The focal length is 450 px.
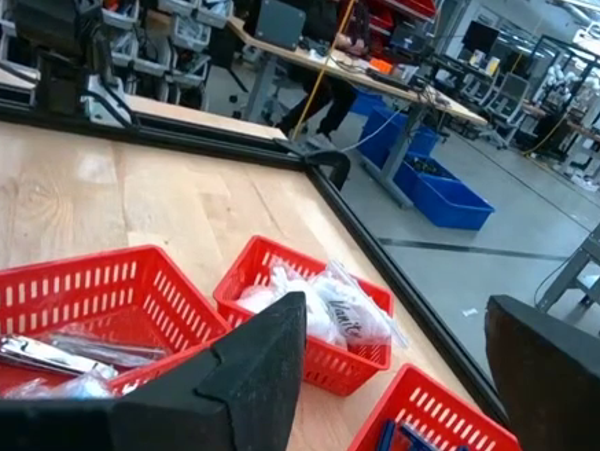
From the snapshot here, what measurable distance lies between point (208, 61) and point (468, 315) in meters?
1.75

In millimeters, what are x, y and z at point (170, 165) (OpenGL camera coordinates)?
(-171, 80, -621)

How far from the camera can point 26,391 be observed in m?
0.23

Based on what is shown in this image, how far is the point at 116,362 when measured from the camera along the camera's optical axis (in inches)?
13.19

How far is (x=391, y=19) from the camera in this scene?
433.9cm

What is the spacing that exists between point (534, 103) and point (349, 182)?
323.6cm

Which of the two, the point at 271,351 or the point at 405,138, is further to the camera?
the point at 405,138

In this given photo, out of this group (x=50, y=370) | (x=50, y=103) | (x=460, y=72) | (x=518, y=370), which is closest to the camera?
(x=518, y=370)

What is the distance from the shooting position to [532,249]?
3280 mm

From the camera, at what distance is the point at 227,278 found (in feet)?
1.23

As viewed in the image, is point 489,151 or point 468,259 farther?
point 489,151

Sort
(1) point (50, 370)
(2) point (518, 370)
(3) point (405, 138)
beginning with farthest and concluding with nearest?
(3) point (405, 138) → (1) point (50, 370) → (2) point (518, 370)

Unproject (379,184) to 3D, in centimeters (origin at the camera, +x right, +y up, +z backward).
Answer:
(58.8, 29.6, -320.9)

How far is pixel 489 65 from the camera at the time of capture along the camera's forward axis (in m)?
4.80

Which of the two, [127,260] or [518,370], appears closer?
[518,370]

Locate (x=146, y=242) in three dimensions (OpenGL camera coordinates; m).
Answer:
(-0.153, -0.017, -0.467)

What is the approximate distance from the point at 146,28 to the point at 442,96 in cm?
184.9

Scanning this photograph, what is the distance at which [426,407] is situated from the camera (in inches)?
13.99

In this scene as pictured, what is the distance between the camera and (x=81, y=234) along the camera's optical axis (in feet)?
1.45

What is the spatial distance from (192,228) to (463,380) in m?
0.34

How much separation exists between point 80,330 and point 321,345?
0.599ft

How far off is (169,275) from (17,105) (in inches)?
14.15

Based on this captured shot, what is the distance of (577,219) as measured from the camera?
3.98m
